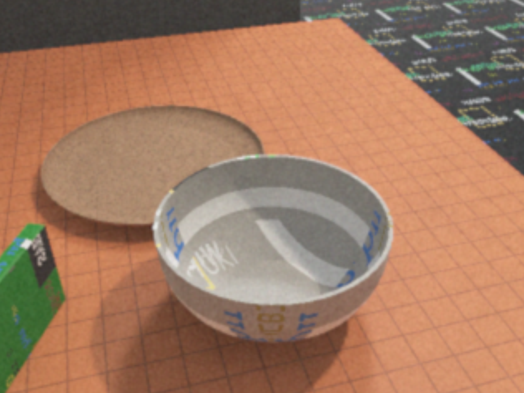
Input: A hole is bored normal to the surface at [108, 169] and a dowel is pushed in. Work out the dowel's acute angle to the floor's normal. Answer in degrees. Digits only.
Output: 0
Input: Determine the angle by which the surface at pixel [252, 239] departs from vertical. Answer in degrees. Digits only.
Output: 52
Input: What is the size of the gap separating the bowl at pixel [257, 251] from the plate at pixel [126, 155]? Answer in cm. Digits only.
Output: 2
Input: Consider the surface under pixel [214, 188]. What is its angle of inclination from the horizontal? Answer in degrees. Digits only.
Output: 82
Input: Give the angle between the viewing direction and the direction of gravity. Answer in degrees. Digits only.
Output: 54
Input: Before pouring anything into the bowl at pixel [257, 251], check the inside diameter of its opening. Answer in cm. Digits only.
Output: 10
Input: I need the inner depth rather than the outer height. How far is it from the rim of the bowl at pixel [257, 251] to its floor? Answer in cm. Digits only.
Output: 5
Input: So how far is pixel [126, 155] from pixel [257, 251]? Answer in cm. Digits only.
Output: 13
